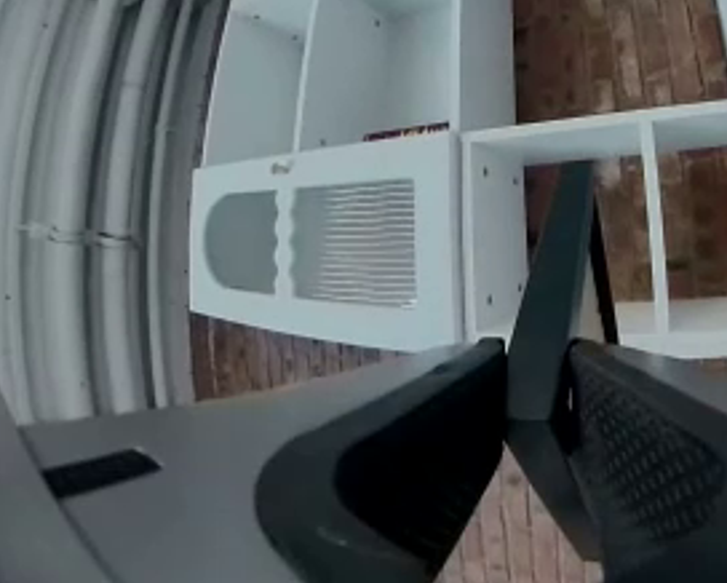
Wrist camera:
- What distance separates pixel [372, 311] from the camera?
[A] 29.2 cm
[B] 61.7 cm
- B
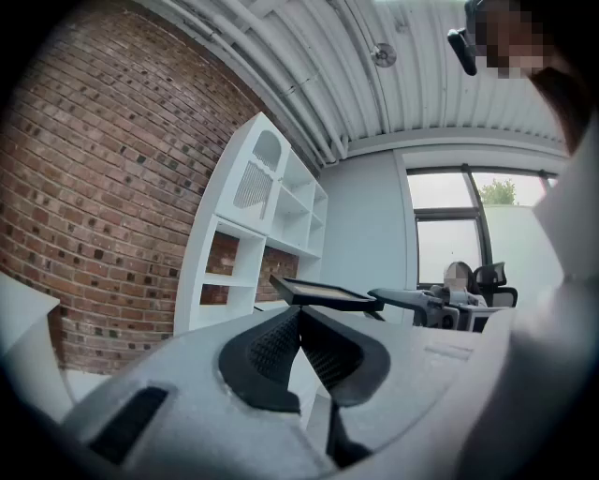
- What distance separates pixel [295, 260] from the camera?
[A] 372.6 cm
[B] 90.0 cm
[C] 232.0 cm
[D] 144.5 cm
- D
